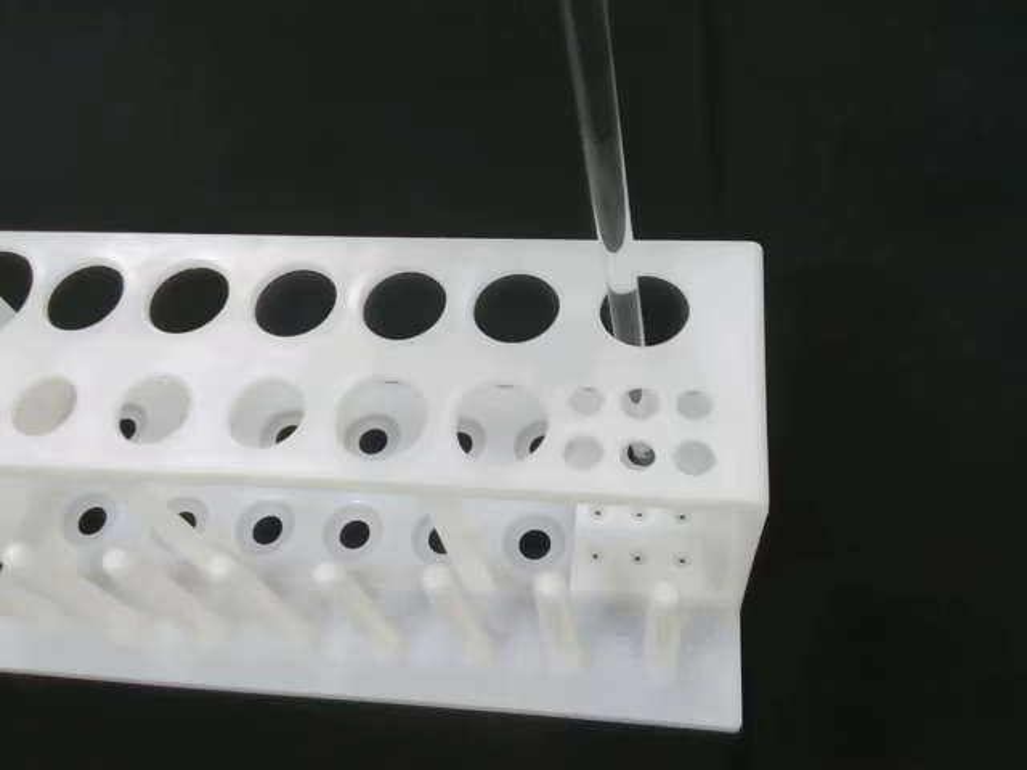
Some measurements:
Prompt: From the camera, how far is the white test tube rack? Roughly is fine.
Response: about 22 cm

